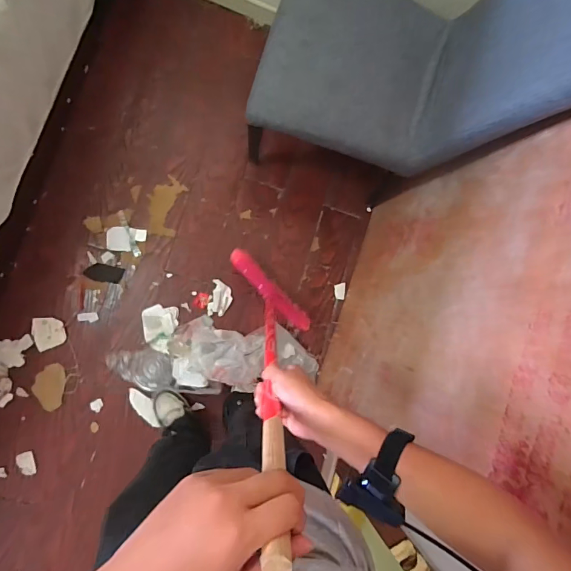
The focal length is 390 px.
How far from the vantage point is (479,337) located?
72.4cm

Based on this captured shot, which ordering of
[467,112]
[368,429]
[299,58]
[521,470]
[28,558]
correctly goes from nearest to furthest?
[368,429] → [521,470] → [467,112] → [299,58] → [28,558]

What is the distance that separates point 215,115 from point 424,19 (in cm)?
72.5

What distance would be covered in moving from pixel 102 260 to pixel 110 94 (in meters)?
0.551

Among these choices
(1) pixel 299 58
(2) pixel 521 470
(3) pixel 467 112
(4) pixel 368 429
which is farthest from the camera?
(1) pixel 299 58

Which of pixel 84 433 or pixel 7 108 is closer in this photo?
pixel 7 108

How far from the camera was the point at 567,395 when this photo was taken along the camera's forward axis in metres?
0.535

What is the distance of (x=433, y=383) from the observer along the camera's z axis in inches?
31.33

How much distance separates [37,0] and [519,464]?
4.631ft

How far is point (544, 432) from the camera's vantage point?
21.58 inches

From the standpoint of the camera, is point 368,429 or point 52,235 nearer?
point 368,429

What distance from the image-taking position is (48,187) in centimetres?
124.4

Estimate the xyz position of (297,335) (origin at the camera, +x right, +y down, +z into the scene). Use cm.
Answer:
(4.2, 17.1, 132.5)

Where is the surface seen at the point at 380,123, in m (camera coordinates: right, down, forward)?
(0.239, -0.406, 0.971)

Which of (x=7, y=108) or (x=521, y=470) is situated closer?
(x=521, y=470)

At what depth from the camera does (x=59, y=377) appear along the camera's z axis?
1217 mm

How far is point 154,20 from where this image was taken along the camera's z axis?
4.580 feet

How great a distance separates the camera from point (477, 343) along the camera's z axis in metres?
0.722

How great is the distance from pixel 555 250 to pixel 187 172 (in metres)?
1.100

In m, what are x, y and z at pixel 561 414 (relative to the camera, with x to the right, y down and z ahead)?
(0.380, 0.178, 0.533)

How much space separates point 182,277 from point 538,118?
1045 mm

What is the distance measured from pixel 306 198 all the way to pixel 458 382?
912 millimetres

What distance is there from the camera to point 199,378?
4.098 ft
